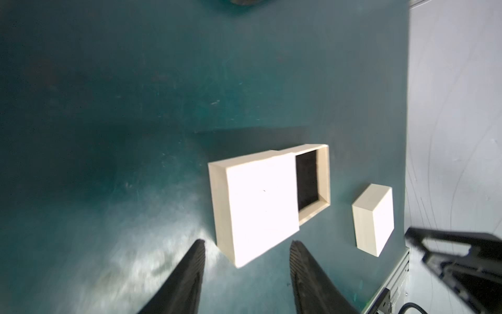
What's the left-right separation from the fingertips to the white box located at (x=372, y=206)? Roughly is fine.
Right: 22 centimetres
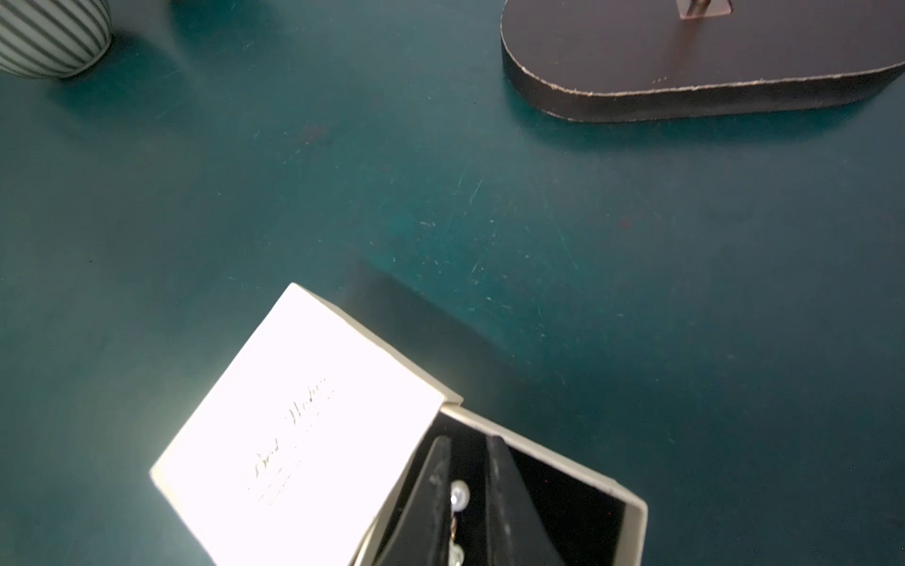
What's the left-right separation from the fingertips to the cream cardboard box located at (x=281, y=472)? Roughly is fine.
Left: 6 centimetres
